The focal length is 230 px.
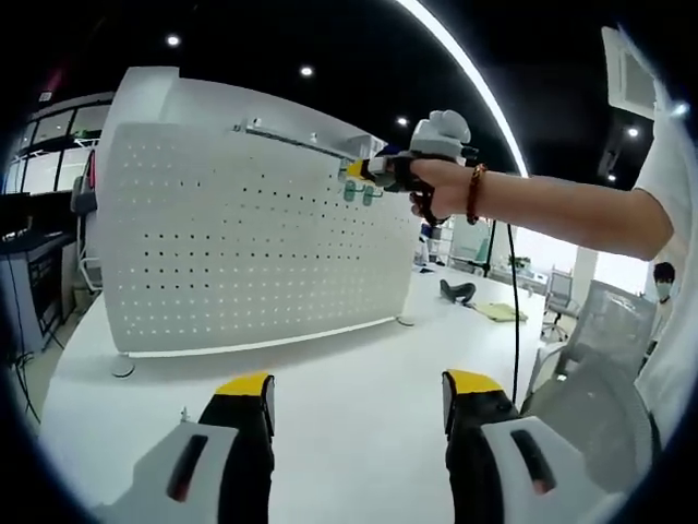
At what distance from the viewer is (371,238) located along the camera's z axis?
20.44 inches

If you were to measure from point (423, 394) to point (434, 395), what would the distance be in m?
0.020

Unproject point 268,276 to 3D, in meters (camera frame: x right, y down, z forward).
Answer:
(-0.149, 0.016, 0.382)

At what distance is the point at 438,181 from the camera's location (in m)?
0.240

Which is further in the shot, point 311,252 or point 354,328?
point 354,328

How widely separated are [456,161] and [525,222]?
114 mm

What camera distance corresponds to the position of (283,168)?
347 millimetres

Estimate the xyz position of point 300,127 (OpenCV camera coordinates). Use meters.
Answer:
(-0.731, -1.887, 2.639)

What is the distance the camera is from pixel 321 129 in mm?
2852

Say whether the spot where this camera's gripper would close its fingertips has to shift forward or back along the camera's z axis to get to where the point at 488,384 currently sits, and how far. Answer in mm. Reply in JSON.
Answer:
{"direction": "back", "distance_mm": 43}

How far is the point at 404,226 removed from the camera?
0.584 m

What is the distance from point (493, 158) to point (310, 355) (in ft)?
16.447

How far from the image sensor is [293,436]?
0.219m

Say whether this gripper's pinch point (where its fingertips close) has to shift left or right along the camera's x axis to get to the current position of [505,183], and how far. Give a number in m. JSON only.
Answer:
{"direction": "right", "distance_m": 0.156}

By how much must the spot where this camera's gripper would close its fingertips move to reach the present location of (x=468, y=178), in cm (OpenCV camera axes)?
(12.2, -14.3, 8.4)

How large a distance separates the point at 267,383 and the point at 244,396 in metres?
0.015

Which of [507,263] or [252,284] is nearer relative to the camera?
[252,284]

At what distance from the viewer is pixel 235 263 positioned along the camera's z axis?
1.104ft

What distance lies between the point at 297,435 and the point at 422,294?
85.3 cm

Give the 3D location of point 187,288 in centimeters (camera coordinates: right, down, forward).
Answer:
(-26.2, 3.3, 29.0)

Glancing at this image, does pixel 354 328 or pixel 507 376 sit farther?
pixel 354 328

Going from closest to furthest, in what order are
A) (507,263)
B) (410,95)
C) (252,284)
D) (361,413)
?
(361,413), (252,284), (410,95), (507,263)

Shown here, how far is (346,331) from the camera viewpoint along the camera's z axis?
0.539 metres

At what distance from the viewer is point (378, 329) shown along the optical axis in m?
0.579

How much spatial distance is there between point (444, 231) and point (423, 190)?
4.892 meters

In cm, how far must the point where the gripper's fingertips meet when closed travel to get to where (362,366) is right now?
30.9

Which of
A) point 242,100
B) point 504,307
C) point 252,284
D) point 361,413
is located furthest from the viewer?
point 242,100
